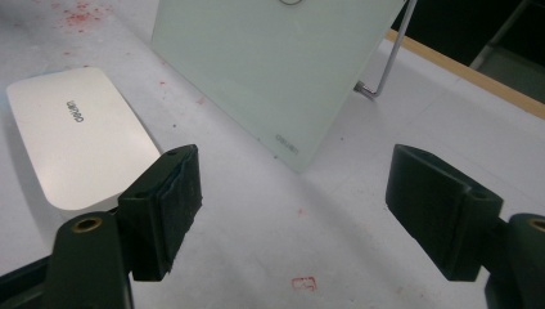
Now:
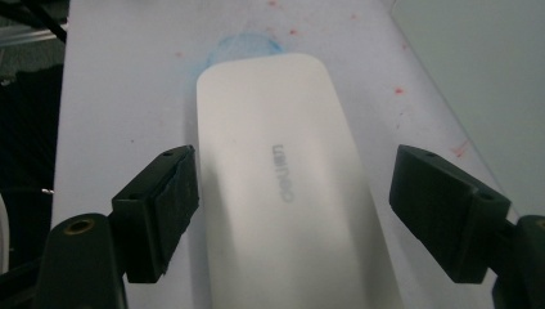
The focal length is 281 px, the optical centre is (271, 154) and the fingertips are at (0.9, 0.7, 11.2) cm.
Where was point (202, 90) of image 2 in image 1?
[13, 94]
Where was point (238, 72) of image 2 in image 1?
[40, 83]
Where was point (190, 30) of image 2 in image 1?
out of view
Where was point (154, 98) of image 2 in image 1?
out of view
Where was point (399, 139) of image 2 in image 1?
[165, 104]
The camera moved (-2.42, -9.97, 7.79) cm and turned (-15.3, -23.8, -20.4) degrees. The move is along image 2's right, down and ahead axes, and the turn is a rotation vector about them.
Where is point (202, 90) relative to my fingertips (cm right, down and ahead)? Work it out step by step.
Match in image 1: (13, 94)
Lens distortion: small
Corrected for the turn = (13, 94) rotated by (15.3, 23.8, 20.4) degrees = (199, -27)
Shift in y = -27 - 90 = -117 px
Pixels from centre = -27 - 154 = -181 px
Depth = (focal length * move down - pixels from centre * move ahead) / shift = (281 * (-9.97) - (-181) * 7.79) / (-117) = (-2801.57 - (-1409.99)) / (-117) = -1391.58 / (-117) = 11.9 cm
Right of the camera = (x - centre x) * depth / focal length = (202 - 271) * 11.9 / 281 = -2.9 cm
Down from the camera = (y - centre y) * depth / focal length = (90 - 154) * 11.9 / 281 = -2.7 cm
From the fingertips = (right, down, depth) - fingertips = (-2.9, -2.7, 11.9) - (0.9, 0.7, 11.2) = (-3.8, -3.4, 0.7) cm
Between the fingers? no
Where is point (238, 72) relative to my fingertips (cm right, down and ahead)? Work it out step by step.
Match in image 1: (40, 83)
Lens distortion: small
Corrected for the turn = (40, 83) rotated by (15.3, 23.8, 20.4) degrees = (220, -35)
Shift in y = -35 - 72 = -107 px
Pixels from centre = -35 - 154 = -189 px
Depth = (focal length * move down - pixels from centre * move ahead) / shift = (281 * (-9.97) - (-189) * 7.79) / (-107) = (-2801.57 - (-1472.31)) / (-107) = -1329.26 / (-107) = 12.4 cm
Right of the camera = (x - centre x) * depth / focal length = (238 - 271) * 12.4 / 281 = -1.5 cm
Down from the camera = (y - centre y) * depth / focal length = (72 - 154) * 12.4 / 281 = -3.6 cm
From the fingertips = (right, down, depth) - fingertips = (-1.5, -3.6, 12.4) - (0.9, 0.7, 11.2) = (-2.4, -4.3, 1.2) cm
Between the fingers? no
